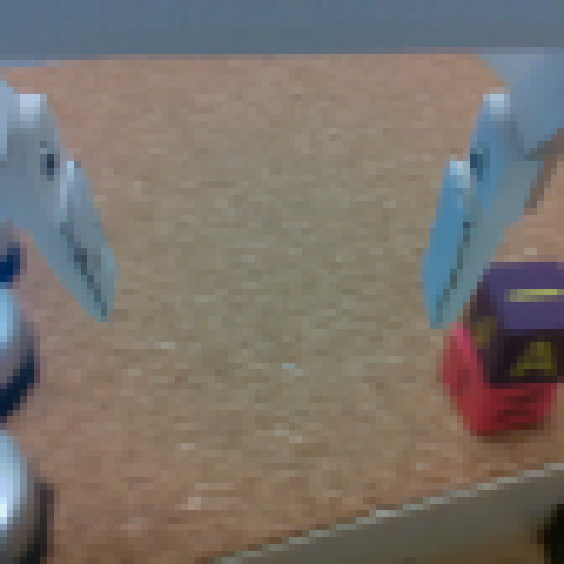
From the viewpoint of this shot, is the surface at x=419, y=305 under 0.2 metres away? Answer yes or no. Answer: No
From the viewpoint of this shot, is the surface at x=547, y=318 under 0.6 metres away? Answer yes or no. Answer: Yes
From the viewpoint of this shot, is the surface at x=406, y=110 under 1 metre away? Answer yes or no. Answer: Yes
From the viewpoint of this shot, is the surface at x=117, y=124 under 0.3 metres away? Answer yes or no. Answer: No
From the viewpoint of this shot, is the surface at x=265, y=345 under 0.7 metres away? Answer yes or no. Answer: Yes
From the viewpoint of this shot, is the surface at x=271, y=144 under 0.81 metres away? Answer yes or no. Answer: Yes
